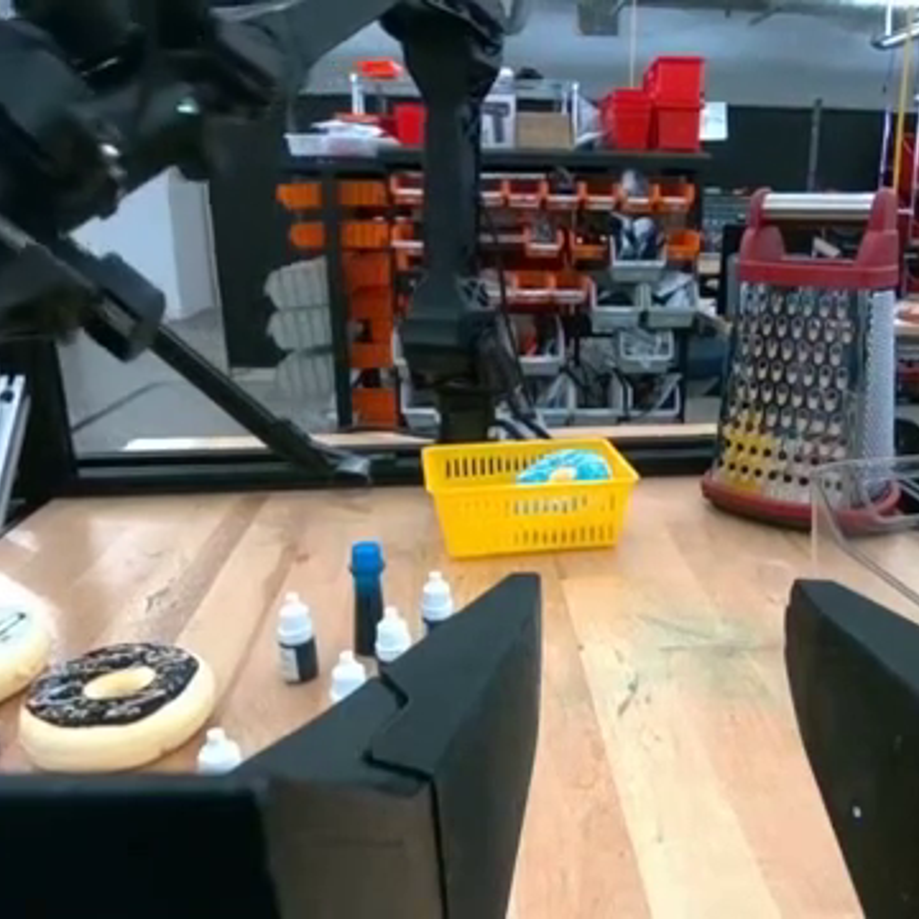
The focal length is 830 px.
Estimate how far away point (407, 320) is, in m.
0.710
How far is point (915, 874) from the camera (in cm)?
7.3
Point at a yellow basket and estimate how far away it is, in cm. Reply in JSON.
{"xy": [506, 519], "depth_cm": 59.8}
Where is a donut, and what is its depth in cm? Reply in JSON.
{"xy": [121, 703], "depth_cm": 37.4}
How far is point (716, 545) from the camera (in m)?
0.626
